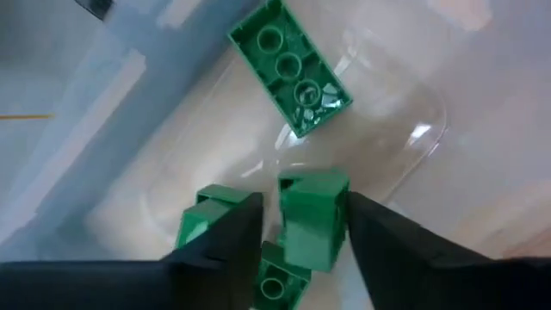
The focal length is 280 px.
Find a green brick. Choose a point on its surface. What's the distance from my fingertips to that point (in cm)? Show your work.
Where the fingertips would meet: pixel (303, 206), depth ≈ 11.0 cm
Green brick: pixel (303, 86), depth ≈ 13.8 cm
Ahead = object depth - fingertip depth = 13.8 - 11.0 = 2.8 cm
Right of the fingertips ≈ 0.2 cm
Down from the fingertips ≈ -5.4 cm
Total distance = √(ahead² + right² + down²) = √(2.8² + 0.2² + (-5.4)²) = 6.1 cm
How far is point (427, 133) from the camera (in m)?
0.15
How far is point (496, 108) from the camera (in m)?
0.14
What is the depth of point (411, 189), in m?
0.16
